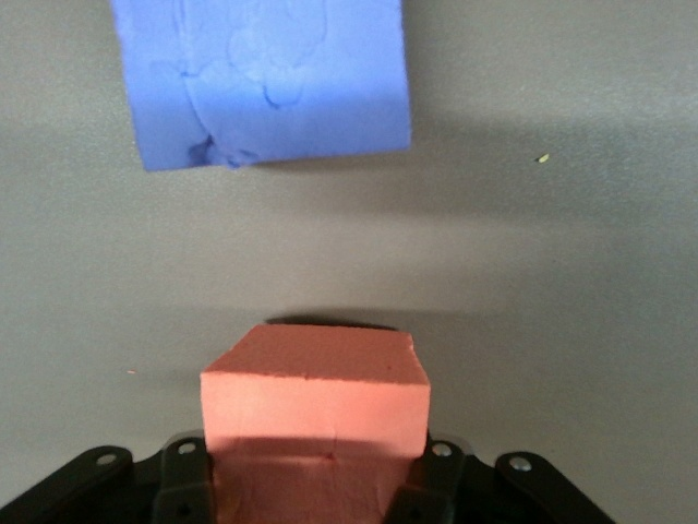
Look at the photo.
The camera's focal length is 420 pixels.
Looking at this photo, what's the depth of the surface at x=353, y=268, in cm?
16.0cm.

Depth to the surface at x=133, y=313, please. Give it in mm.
170mm.

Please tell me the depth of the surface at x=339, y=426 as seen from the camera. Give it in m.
0.111m.

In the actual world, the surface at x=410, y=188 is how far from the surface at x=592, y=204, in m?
0.065m.

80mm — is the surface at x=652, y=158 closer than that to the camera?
No.

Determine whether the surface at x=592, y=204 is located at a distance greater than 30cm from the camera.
No.

